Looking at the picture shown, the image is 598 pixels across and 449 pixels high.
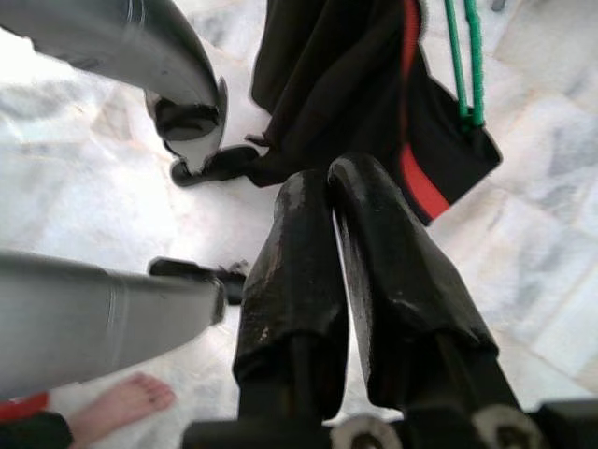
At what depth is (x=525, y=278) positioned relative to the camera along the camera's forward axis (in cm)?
81.4

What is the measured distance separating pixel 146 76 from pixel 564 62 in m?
0.97

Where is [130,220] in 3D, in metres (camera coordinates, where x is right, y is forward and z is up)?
(-0.360, 0.803, -0.001)

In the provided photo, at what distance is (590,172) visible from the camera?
2.762 ft

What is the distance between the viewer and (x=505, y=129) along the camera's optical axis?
85.8cm

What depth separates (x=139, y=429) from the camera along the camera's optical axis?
0.76m

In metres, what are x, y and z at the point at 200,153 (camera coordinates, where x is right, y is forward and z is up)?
(-0.139, 0.533, 0.094)

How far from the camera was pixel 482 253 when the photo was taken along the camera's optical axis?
0.82 metres

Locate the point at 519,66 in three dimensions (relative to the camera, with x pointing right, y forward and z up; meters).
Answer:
(0.522, 0.882, 0.361)

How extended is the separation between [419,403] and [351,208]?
0.04m

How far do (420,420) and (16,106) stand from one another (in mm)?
1048

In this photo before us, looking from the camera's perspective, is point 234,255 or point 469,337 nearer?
point 469,337

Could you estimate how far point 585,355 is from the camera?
79.5 centimetres

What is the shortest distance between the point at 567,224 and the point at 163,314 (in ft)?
2.89

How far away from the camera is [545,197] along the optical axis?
2.738 feet

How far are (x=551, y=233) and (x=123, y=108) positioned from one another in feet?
3.23

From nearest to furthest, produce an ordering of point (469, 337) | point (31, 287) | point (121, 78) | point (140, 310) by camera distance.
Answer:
point (469, 337) < point (31, 287) < point (140, 310) < point (121, 78)

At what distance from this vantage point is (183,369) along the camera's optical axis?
76.6 cm

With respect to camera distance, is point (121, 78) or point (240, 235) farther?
point (240, 235)

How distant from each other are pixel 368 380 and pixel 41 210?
0.92 metres

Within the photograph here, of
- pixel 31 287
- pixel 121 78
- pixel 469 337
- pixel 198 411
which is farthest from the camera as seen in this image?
pixel 198 411

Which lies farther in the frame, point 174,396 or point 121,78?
point 174,396

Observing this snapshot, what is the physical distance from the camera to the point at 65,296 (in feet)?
0.71
